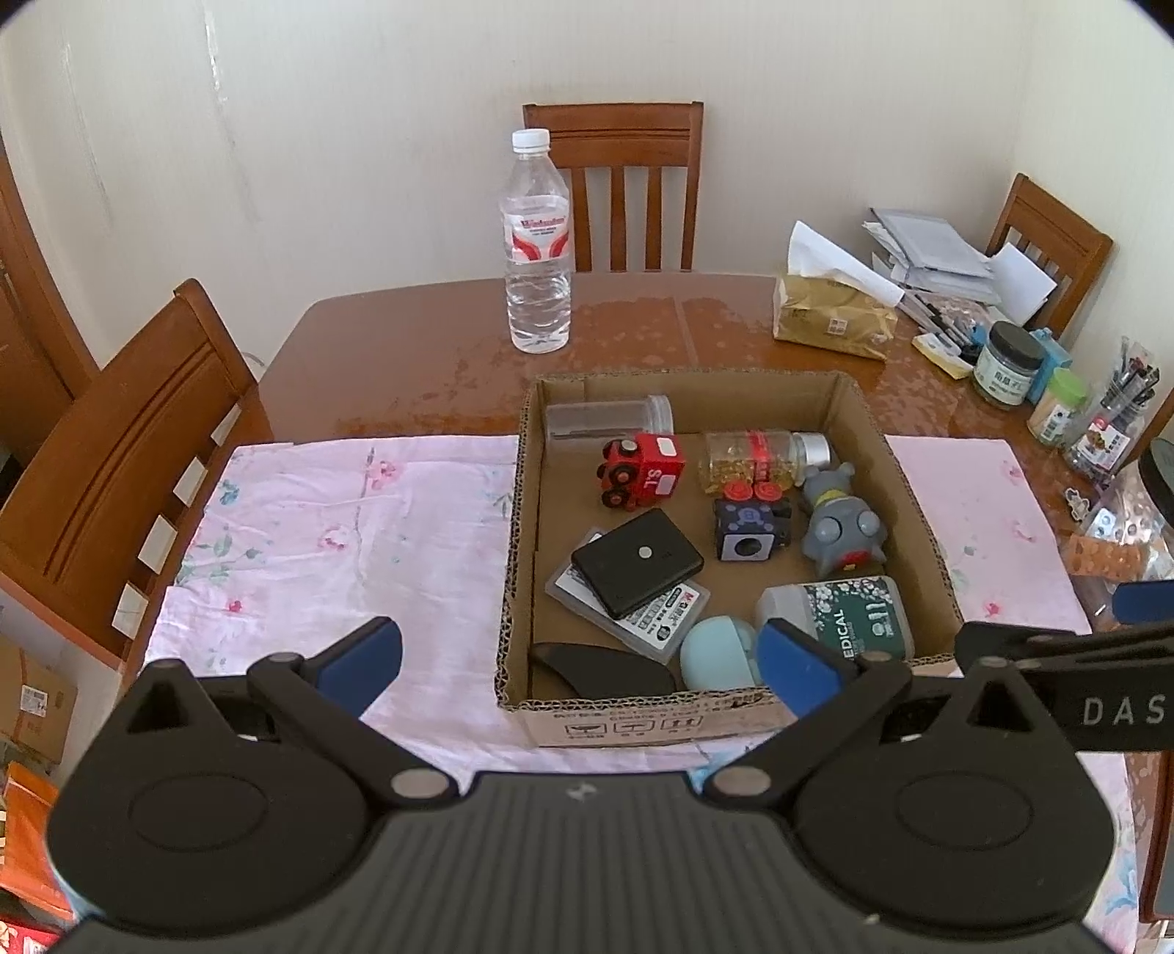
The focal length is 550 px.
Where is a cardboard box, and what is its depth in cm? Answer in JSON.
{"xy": [910, 507], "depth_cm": 30.3}
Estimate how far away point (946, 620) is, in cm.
25.5
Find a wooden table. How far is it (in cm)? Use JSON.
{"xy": [412, 368], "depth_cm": 53.5}
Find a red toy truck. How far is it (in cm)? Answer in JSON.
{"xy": [643, 470], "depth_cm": 35.1}
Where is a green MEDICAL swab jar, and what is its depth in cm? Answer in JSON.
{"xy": [844, 621], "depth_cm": 27.3}
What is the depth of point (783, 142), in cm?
102.6
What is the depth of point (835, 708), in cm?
7.4
